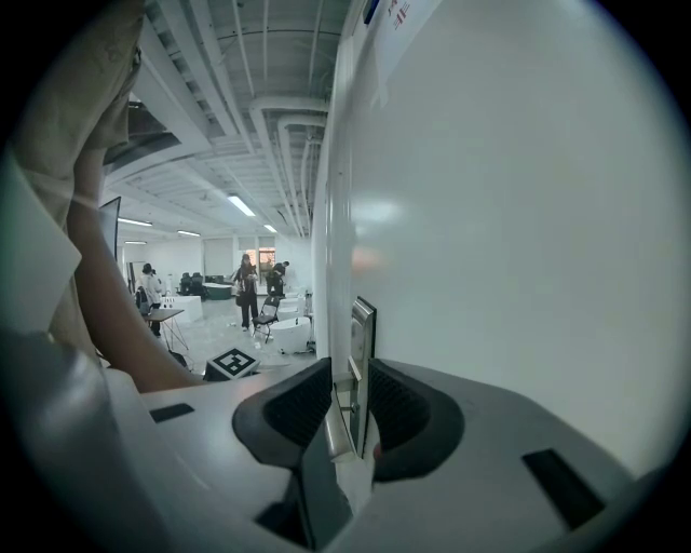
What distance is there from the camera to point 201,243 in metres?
3.37

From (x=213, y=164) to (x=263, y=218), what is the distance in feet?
5.61

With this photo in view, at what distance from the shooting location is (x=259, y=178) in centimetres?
209.3

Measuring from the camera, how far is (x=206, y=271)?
11.411 ft

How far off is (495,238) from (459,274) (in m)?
0.03

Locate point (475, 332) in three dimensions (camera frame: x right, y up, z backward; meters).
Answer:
(0.061, -0.025, -0.066)

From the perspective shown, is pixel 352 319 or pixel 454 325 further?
pixel 352 319

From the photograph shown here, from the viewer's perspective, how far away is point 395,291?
145 mm

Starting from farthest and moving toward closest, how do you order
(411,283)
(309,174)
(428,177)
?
(309,174) > (411,283) > (428,177)

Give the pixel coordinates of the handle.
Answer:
[336,432]

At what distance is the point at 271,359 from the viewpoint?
2257mm

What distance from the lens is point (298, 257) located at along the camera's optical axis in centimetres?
411.5

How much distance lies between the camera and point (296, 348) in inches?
99.24

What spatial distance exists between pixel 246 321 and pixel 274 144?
10.953 feet

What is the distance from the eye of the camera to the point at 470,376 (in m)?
0.07

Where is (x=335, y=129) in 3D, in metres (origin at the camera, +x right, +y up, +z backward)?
(-0.036, 0.382, -0.329)

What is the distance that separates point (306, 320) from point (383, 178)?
2755 millimetres

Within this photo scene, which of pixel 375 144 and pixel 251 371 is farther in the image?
pixel 251 371
